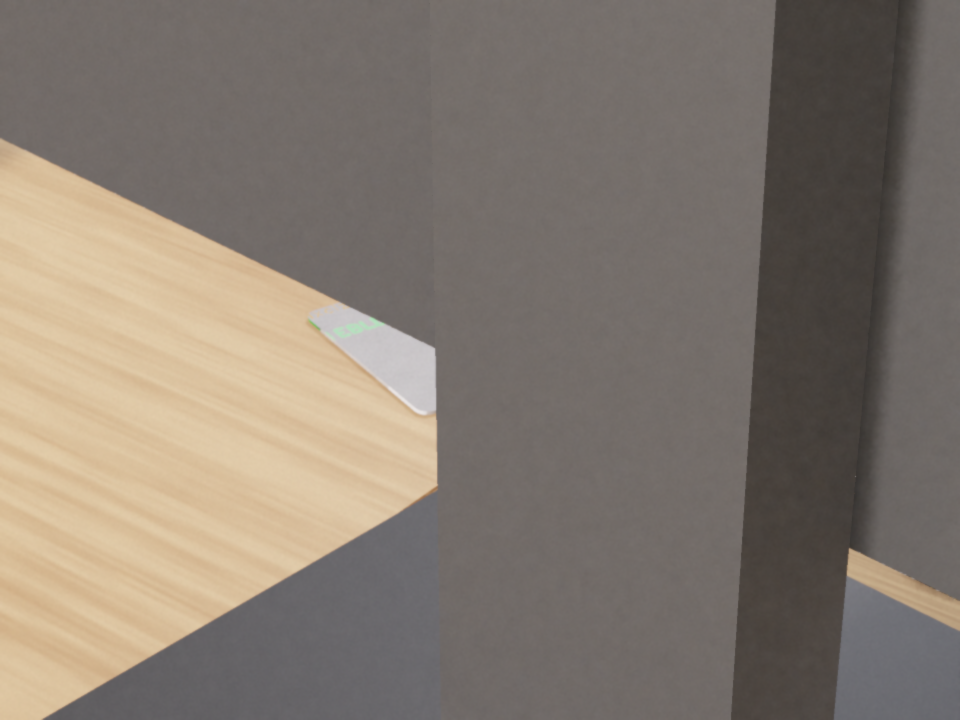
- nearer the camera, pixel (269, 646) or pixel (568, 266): Pixel (568, 266).
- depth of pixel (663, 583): 321 mm.
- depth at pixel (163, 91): 405 mm.
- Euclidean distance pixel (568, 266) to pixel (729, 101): 40 mm.
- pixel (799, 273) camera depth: 294 mm.
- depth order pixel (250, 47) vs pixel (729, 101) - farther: Pixel (250, 47).
